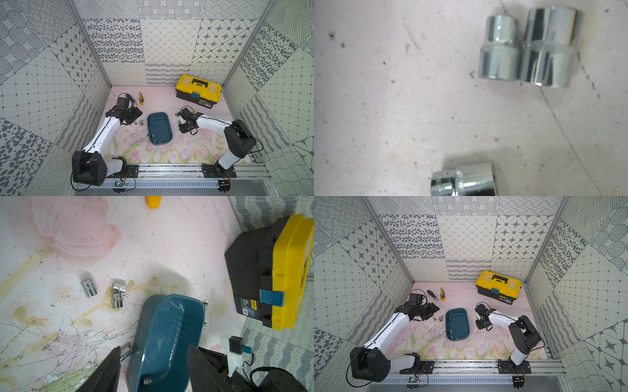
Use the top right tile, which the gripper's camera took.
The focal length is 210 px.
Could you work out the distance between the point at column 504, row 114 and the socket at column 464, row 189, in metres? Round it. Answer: Around 0.04 m, point to point.
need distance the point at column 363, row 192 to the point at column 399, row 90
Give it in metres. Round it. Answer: ~0.06 m
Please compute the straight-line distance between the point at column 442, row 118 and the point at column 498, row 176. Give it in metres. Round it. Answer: 0.04 m or so.
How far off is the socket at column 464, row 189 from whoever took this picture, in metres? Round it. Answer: The socket at column 464, row 189 sits about 0.09 m away.
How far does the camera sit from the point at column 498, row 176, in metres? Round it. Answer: It's 0.10 m away.
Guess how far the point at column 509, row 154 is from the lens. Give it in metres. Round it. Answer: Its depth is about 0.10 m.
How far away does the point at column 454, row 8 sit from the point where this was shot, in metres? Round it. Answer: About 0.09 m.
